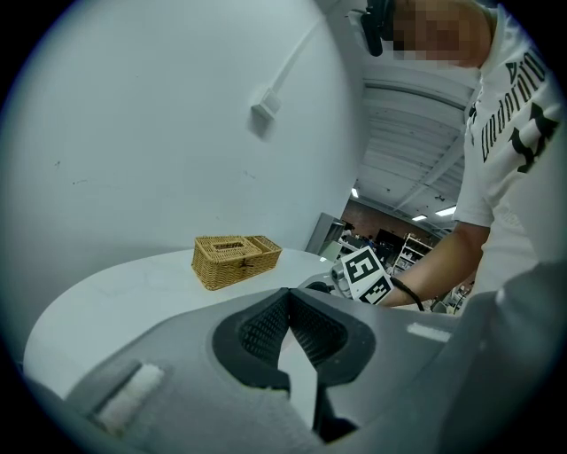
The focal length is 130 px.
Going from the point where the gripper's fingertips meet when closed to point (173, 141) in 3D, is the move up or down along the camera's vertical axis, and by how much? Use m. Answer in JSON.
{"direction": "up", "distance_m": 0.277}

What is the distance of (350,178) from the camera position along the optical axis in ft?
5.523

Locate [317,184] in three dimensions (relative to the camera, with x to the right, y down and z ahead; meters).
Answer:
(0.250, -0.312, 0.992)

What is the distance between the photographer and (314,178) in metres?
0.905

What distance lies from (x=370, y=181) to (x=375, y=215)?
1.487 metres

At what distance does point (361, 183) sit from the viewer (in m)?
4.048

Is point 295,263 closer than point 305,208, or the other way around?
point 295,263

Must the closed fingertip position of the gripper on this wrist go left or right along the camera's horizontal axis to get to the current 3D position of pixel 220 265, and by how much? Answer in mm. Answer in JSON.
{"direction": "left", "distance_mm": 168}

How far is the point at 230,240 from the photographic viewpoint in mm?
421

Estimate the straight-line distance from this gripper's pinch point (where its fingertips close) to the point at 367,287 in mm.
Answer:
134

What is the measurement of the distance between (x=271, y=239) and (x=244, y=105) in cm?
68.1

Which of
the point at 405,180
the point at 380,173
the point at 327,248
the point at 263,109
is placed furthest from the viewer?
the point at 380,173

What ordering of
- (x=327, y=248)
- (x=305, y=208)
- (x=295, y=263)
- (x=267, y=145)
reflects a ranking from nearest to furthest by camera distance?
(x=267, y=145) → (x=295, y=263) → (x=305, y=208) → (x=327, y=248)

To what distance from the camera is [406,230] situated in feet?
12.882

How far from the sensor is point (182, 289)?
0.901 feet

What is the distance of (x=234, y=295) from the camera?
340 mm

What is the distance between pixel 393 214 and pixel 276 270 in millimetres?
5435

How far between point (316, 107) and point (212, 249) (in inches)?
33.91

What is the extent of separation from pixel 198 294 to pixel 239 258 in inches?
5.71

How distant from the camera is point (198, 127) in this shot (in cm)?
29.2

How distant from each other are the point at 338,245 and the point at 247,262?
1563 mm

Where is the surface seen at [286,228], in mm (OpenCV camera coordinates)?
(10, 20, 902)

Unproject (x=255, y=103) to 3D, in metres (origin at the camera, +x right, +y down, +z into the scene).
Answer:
(-0.101, -0.419, 0.360)

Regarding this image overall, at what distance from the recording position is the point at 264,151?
0.505 metres

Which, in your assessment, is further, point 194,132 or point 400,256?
point 400,256

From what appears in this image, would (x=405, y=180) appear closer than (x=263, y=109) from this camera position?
No

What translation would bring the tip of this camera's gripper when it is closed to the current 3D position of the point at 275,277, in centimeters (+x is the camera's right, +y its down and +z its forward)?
(-4.7, 14.7, 38.8)
